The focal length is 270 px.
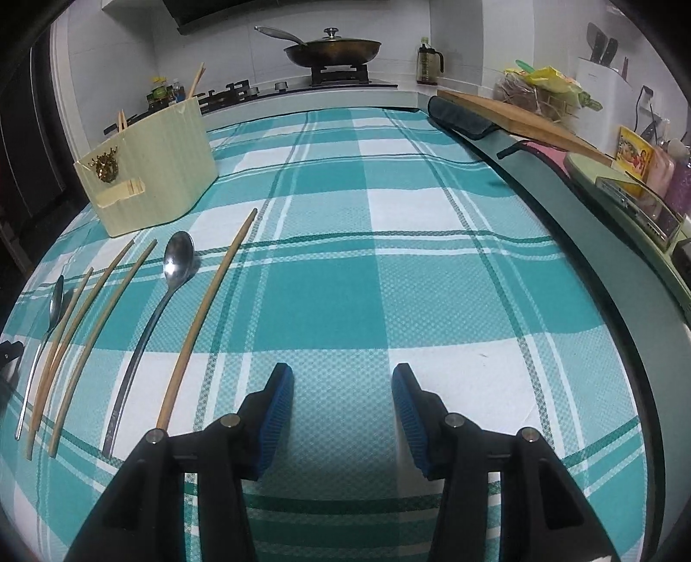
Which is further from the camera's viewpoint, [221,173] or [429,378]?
[221,173]

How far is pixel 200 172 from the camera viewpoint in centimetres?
26.2

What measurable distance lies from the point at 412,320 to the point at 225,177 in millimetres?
306

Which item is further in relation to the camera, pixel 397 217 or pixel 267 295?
pixel 397 217

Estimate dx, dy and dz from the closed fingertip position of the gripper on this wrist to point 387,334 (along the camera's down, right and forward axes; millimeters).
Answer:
(-18, 23, 9)

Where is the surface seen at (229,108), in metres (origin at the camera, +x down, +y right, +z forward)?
(-0.489, -0.285, 0.507)

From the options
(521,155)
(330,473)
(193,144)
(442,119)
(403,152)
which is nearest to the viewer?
(330,473)

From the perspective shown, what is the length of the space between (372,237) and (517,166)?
19.8 centimetres

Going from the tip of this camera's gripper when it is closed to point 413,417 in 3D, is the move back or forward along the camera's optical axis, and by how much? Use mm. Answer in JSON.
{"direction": "back", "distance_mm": 43}

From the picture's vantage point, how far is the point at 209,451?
61 millimetres

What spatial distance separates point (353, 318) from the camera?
14.6 centimetres

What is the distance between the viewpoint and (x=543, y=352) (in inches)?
4.67

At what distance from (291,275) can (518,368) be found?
149 millimetres

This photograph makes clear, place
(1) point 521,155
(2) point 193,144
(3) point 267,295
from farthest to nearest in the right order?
(2) point 193,144
(1) point 521,155
(3) point 267,295

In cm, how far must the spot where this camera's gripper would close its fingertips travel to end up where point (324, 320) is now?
3.3

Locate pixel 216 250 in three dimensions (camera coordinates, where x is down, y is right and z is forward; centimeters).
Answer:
(-4.0, -10.3, 19.9)

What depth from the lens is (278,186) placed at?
261mm

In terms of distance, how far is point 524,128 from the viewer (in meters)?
0.20

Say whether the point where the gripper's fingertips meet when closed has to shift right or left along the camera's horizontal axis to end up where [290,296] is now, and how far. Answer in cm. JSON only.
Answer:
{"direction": "left", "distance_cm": 3.2}

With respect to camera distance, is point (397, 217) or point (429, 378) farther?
point (397, 217)

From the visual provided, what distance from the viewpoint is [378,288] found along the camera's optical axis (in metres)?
0.16

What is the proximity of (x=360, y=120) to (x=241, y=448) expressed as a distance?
55.7cm

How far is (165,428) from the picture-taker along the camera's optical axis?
0.352ft

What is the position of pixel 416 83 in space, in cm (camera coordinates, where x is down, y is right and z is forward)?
(-88.1, 30.8, 78.3)

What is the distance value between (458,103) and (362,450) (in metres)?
0.49

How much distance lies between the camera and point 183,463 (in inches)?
2.39

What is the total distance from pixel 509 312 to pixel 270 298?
5.86 inches
